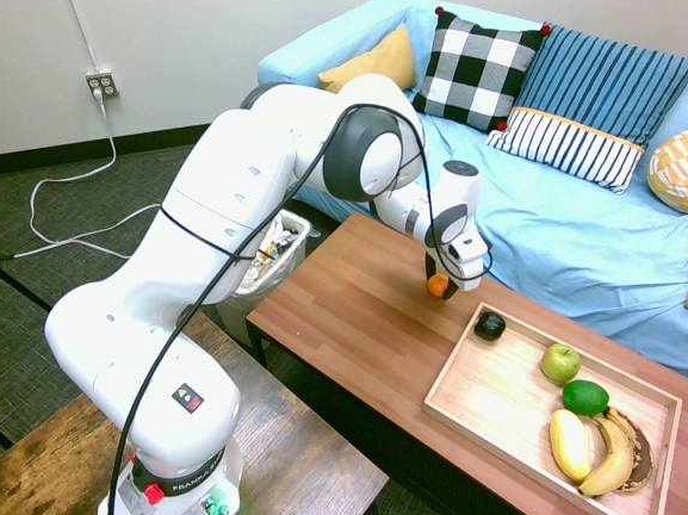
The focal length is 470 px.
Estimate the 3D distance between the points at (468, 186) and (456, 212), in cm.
6.0
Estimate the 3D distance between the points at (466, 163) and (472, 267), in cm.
20.7
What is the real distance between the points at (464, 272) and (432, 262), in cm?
15.2
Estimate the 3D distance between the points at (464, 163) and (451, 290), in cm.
29.9
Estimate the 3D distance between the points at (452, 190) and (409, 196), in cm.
7.7
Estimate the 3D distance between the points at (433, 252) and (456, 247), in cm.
12.1
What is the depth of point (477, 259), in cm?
94.7
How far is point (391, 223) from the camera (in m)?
0.90
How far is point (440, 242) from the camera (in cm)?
85.9
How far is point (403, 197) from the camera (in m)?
0.88
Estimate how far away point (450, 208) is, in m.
0.85
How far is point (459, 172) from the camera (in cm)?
86.3
